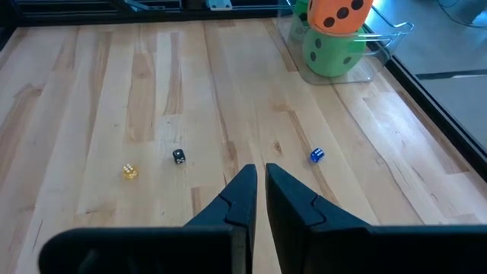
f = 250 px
> The tiny yellow die at 129,170 doesn't move. Which way, right or left, does the orange die at 337,16 need to travel in the image to reach it?
left
> Relative position in the image: is the orange die at 337,16 right or left of the small die at 178,154?
right
> When the small die at 178,154 is moved to the orange die at 337,16, is the motion up or down in the image?
up
> To put the orange die at 337,16 at the tiny yellow die at 129,170, which way in the frame must it move? Answer with up or down.
down
> moving the gripper 100 mm forward: do the fingertips end up short of the tiny yellow die at 129,170?
yes
